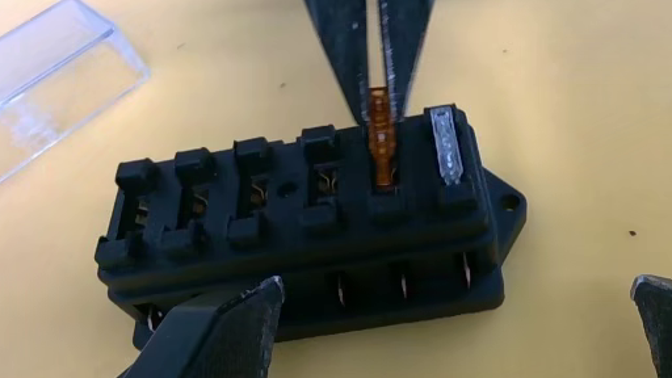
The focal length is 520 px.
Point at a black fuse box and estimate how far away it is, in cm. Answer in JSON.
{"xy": [205, 219], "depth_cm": 11.9}
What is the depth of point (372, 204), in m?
0.105
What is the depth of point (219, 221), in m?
0.117
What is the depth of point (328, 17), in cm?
9.8
